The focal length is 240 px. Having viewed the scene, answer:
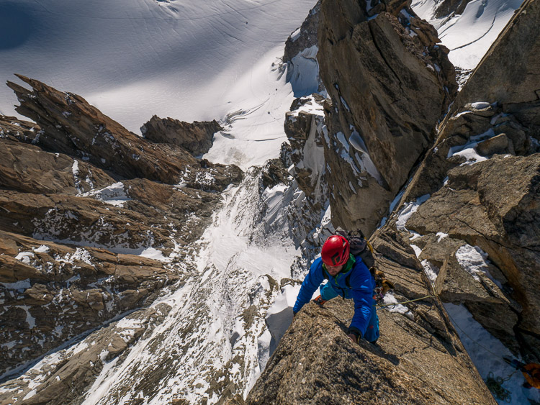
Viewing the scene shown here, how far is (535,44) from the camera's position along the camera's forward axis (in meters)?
7.21

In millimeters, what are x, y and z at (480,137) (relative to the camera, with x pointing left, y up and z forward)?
(-6992, 2175, 8055)

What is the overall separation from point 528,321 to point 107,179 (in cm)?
4685

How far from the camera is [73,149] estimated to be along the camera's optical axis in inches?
1590

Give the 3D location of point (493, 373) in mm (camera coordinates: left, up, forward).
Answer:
(-4546, -3485, 4934)

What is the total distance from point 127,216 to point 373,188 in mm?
32352

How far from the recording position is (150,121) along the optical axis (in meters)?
61.4

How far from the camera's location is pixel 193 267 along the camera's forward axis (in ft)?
103

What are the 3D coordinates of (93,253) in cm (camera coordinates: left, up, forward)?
(1932, -561, 2662)

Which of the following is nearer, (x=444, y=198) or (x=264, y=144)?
(x=444, y=198)

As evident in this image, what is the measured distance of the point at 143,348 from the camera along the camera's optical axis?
1961cm

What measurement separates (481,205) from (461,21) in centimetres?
2419

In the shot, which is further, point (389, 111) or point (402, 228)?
point (389, 111)

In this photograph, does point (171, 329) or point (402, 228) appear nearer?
point (402, 228)

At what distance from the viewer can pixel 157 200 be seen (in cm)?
3959

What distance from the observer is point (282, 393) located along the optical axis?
10.5 feet

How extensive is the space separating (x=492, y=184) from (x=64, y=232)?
36.6 metres

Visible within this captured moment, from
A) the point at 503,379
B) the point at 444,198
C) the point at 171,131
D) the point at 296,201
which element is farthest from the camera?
the point at 171,131

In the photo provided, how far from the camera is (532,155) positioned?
5.67m

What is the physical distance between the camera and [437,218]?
25.1 ft

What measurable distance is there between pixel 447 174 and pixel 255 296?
12.9 meters

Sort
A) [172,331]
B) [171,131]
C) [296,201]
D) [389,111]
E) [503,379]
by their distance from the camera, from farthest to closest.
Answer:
[171,131] > [296,201] > [172,331] > [389,111] > [503,379]

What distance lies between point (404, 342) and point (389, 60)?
11.9 metres
